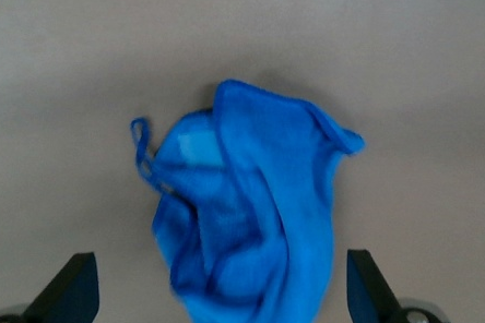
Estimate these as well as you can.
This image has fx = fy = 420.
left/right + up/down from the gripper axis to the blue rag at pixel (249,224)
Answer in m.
0.011 m right, then 0.026 m down.
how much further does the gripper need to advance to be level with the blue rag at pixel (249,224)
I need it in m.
0.097 m.
